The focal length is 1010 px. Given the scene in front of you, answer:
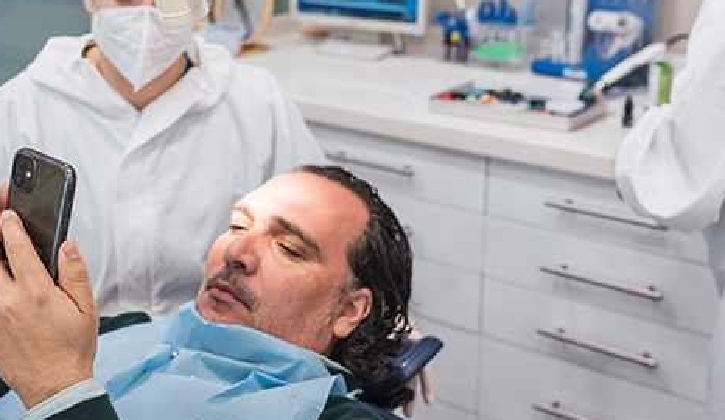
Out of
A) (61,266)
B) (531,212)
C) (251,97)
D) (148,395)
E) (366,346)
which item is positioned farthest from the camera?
(531,212)

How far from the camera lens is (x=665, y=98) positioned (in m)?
2.22

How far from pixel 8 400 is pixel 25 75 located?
2.12 ft

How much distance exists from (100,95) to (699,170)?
0.96 metres

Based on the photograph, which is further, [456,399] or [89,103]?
[456,399]

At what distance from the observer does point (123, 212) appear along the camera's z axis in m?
1.69

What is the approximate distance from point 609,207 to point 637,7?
74 cm

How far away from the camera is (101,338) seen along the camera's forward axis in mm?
1447

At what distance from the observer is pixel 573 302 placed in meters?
2.19

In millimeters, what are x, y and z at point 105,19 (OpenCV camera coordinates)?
(-409, -304, 1589)

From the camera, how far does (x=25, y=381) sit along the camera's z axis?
3.01 ft

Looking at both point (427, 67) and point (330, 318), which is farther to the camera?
point (427, 67)

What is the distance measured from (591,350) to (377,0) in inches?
48.0

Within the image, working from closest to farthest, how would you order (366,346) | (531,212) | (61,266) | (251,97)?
(61,266) < (366,346) < (251,97) < (531,212)

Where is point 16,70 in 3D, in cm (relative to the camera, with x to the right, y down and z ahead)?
(-85, -34, 245)

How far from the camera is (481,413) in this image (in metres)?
2.39

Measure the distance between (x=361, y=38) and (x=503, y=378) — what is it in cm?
118

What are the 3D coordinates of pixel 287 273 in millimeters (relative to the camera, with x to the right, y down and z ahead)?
(-108, 90, 1447)

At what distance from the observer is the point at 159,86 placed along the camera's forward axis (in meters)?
1.71

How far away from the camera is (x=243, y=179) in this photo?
178 centimetres

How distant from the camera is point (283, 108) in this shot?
182 cm

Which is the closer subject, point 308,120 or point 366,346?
point 366,346

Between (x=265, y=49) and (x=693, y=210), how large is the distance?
1.70 meters
